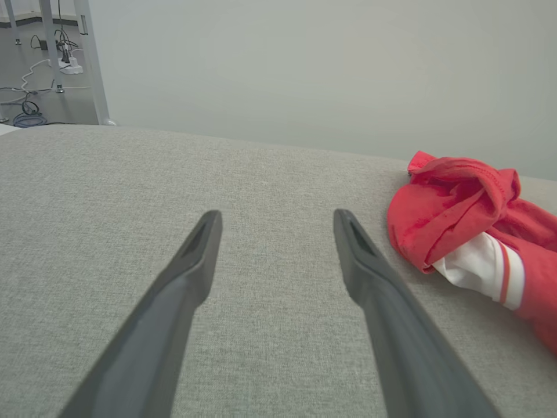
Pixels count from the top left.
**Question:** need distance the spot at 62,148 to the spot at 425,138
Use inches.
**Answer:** about 27.0 inches

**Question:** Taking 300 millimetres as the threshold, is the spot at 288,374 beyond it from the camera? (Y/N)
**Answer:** N

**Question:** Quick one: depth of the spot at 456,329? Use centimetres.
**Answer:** about 21.4 centimetres

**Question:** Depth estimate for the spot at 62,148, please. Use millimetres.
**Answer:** about 319 millimetres

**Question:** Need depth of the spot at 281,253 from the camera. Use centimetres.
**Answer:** about 23.9 centimetres

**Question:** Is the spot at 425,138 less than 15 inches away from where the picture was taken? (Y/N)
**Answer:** N

